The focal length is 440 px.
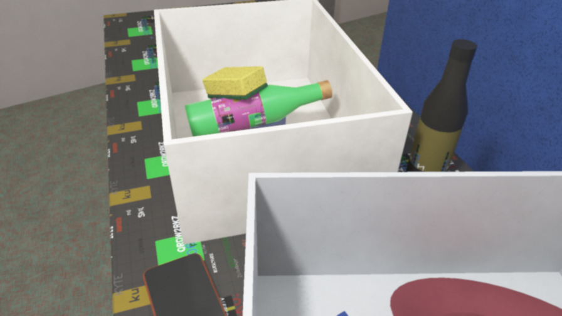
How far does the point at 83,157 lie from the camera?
2.149m

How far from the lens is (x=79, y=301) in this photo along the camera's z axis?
1.542 m

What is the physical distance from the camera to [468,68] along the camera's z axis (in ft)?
1.852

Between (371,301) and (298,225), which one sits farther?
(371,301)

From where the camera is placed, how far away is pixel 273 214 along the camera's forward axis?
48.2 cm

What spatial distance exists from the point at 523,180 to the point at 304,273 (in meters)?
0.271

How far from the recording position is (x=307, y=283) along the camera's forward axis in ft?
1.791

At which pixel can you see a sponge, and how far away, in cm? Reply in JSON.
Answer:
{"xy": [235, 83], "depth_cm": 64.6}

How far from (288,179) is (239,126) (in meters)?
0.251

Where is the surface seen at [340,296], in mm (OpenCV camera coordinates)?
(72, 168, 532)

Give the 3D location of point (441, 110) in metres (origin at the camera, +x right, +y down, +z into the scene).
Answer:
(0.215, -0.064, 0.592)

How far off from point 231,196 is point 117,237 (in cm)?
17.5

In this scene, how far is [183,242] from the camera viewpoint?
0.591m

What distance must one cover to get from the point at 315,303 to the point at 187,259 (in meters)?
0.172

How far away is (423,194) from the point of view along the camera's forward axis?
18.48 inches

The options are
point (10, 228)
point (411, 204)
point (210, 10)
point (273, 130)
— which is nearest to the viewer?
point (411, 204)

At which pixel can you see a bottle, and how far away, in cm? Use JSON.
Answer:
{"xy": [252, 108], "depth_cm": 67.2}

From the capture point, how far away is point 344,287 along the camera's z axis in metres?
0.543

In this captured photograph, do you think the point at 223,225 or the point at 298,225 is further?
the point at 223,225
